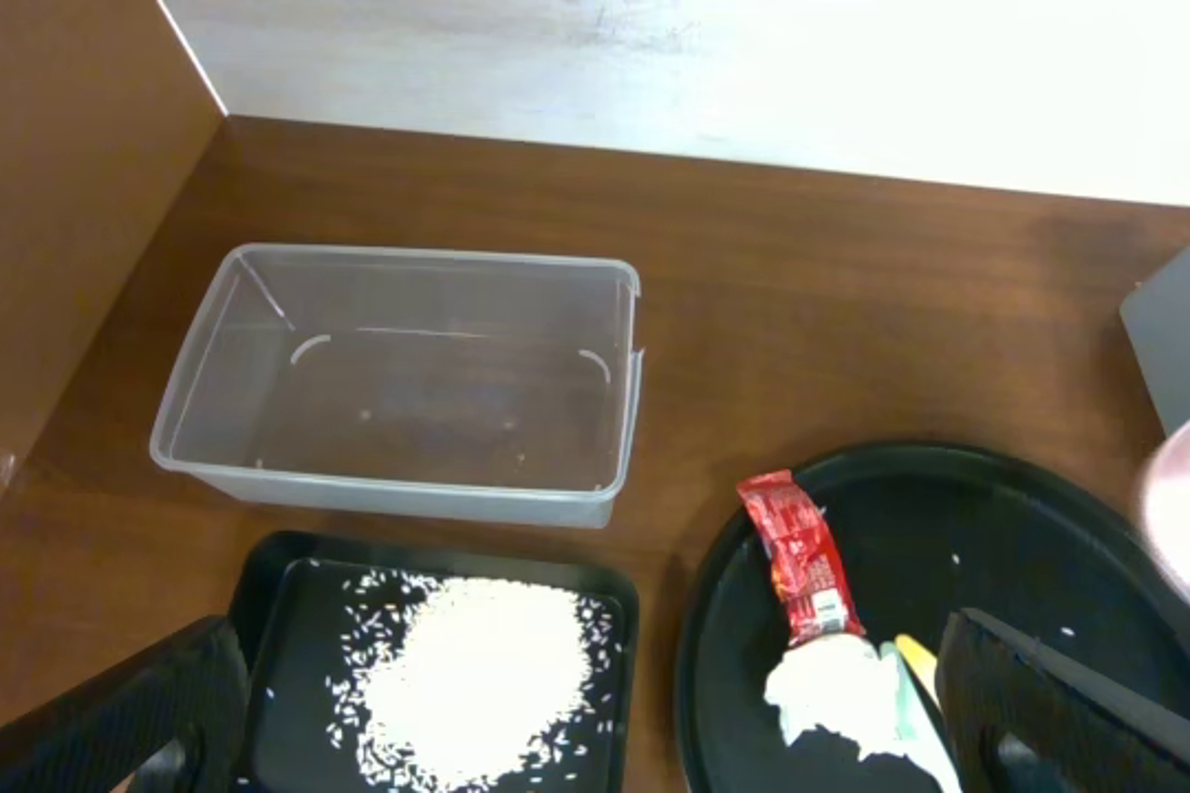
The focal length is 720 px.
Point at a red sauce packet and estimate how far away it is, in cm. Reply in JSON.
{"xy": [807, 571], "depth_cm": 48.1}
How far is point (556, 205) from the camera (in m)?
0.69
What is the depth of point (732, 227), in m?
0.67
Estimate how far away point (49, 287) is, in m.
0.58
